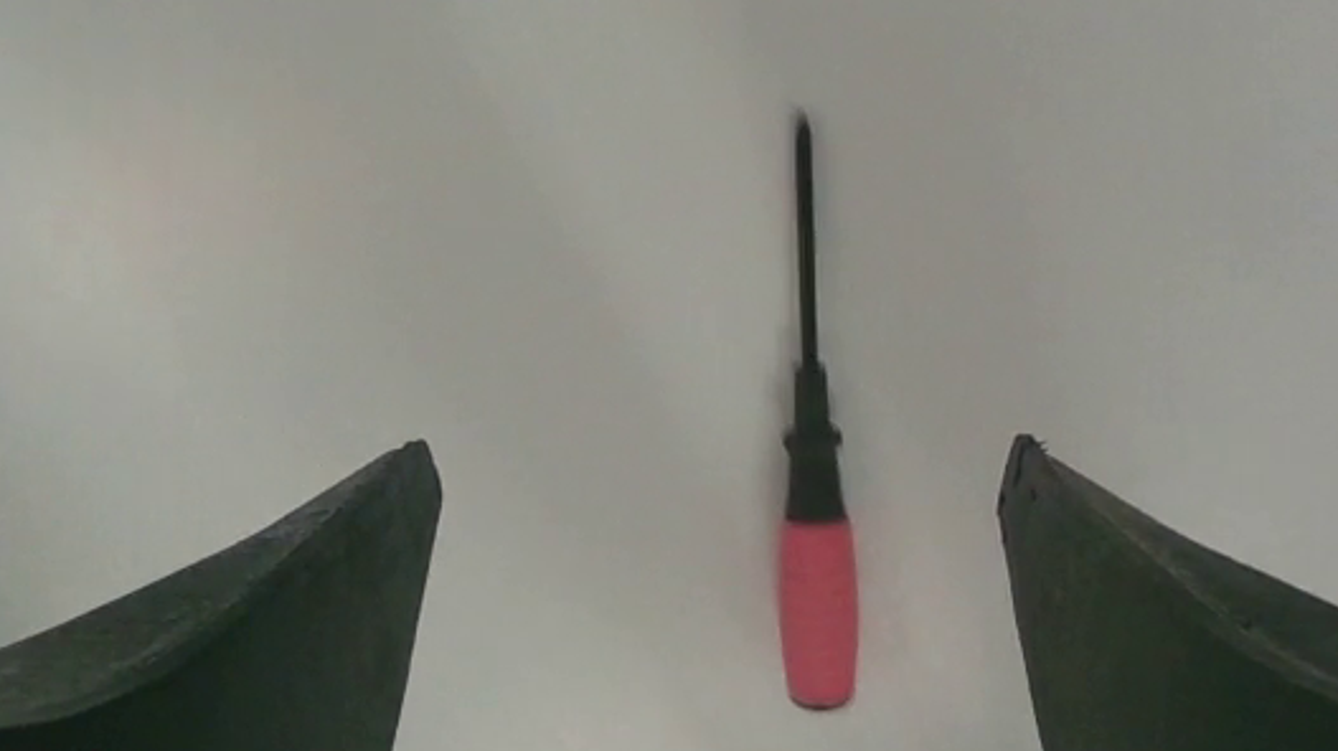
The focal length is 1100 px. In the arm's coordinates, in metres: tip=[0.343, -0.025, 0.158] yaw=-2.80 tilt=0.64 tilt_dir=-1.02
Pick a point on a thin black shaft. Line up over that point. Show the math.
Thin black shaft: pixel (806, 214)
Spot straight below the gripper: (806, 259)
Gap right in the picture: about 0.000 m
Gap up in the picture: about 0.012 m
Picture right, in the arm's axes = (cos(yaw), sin(yaw)) = (cos(-2.80), sin(-2.80)) = (-0.942, -0.335)
Picture up, in the arm's axes = (-sin(yaw), cos(yaw)) = (0.335, -0.942)
Move = gap right * picture right + gap up * picture up = 0.000 * (-0.942, -0.335) + 0.012 * (0.335, -0.942) = (0.004, -0.011) m
New position = tip + move = (0.343, -0.025) + (0.004, -0.011) = (0.347, -0.036) m
Length of the move = sqrt(0.004^2 + (-0.011)^2) = 0.012 m
Lined up before the move (within 0.02 m)? 0.012 < 0.02, so yes
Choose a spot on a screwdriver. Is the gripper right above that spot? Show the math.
Screwdriver: pixel (813, 521)
Spot straight below the gripper: (806, 259)
Gap right in the picture: about 0.004 m
Gap up in the picture: about -0.072 m
Picture right, in the arm's axes = (cos(yaw), sin(yaw)) = (cos(-2.80), sin(-2.80)) = (-0.942, -0.335)
Picture up, in the arm's axes = (-sin(yaw), cos(yaw)) = (0.335, -0.942)
Move = gap right * picture right + gap up * picture up = 0.004 * (-0.942, -0.335) + (-0.072) * (0.335, -0.942) = (-0.028, 0.066) m
New position = tip + move = (0.343, -0.025) + (-0.028, 0.066) = (0.315, 0.041) m
Length of the move = sqrt((-0.028)^2 + 0.066^2) = 0.072 m
Lined up (within 0.02 m)? 0.072 >= 0.02, so no
